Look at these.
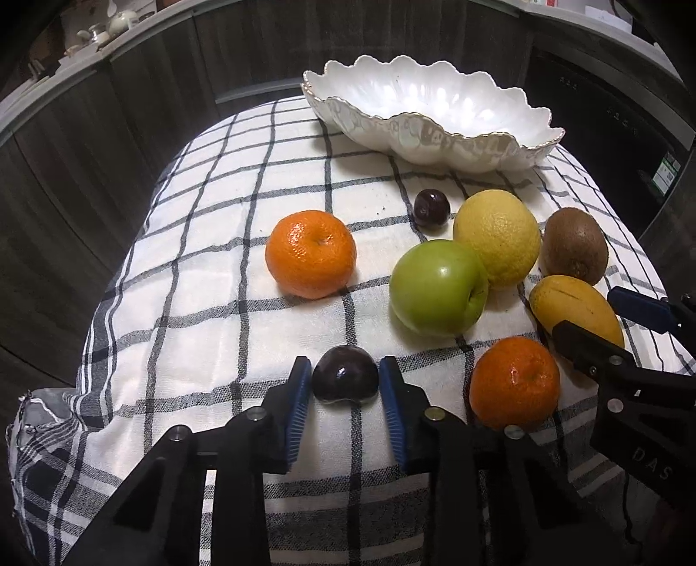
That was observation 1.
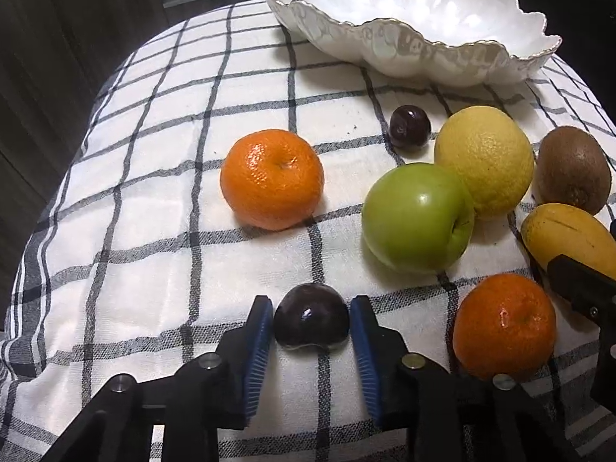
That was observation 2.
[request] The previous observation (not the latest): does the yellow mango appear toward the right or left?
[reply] Right.
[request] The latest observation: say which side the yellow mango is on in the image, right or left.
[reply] Right.
